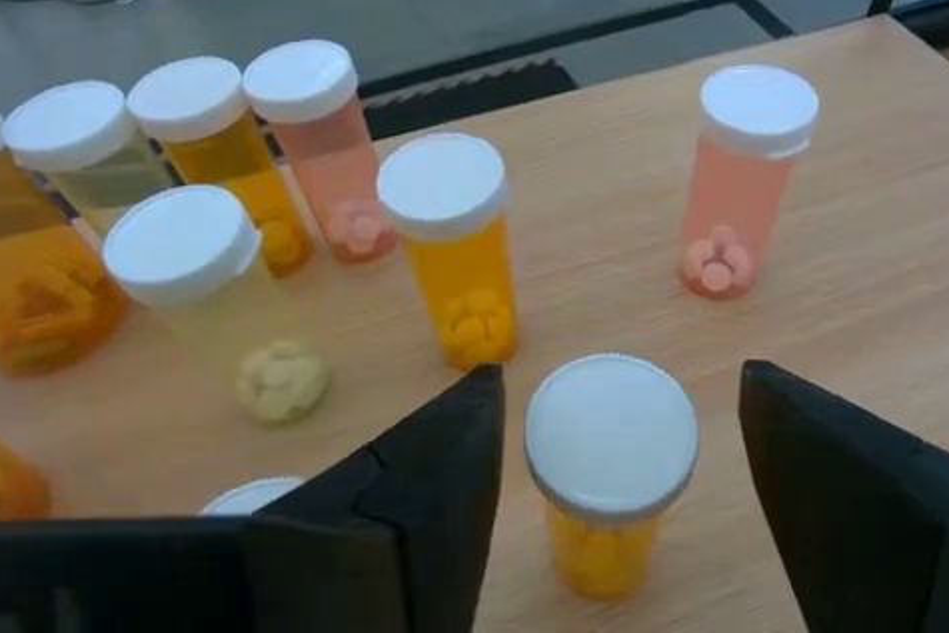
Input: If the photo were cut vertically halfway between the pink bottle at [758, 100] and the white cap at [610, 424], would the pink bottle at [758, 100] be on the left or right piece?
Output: right
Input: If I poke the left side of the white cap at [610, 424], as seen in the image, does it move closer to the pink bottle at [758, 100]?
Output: yes
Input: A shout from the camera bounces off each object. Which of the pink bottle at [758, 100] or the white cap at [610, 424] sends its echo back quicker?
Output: the white cap
